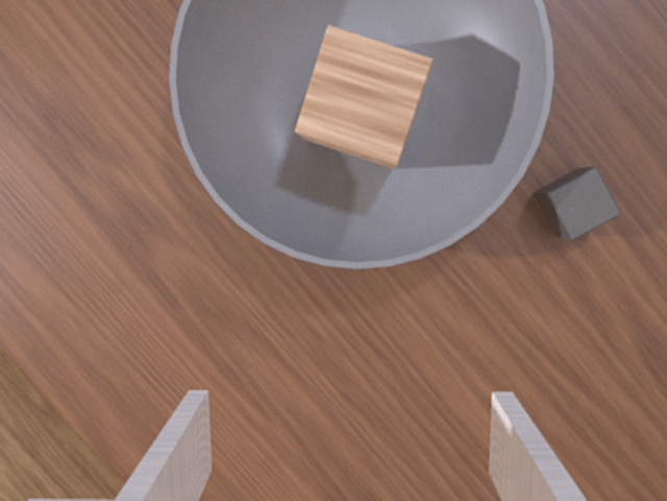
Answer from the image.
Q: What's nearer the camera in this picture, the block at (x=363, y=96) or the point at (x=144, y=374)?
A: the block at (x=363, y=96)
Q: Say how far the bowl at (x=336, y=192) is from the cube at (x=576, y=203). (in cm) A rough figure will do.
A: approximately 12 cm
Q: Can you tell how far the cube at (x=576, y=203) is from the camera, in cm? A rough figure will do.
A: approximately 27 cm
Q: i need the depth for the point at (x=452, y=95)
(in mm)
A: approximately 290 mm
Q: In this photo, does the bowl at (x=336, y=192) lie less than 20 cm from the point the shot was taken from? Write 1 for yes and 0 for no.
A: 0
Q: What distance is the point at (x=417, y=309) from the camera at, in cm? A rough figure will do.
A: approximately 31 cm
